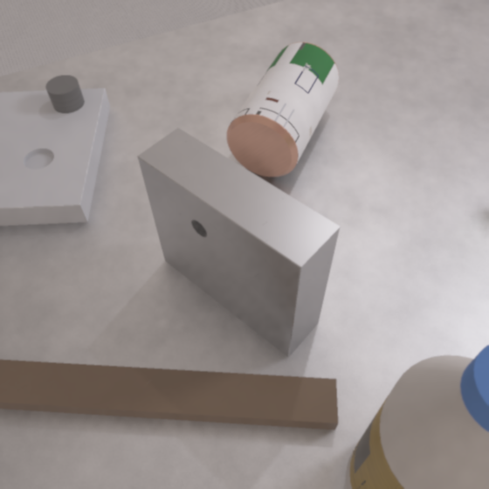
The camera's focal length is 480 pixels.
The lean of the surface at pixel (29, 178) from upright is 90 degrees.
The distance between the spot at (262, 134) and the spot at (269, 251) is 6.6 in.
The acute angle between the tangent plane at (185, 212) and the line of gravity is 0 degrees.
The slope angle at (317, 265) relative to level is 90 degrees.
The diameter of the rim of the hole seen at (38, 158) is 1.0 in.
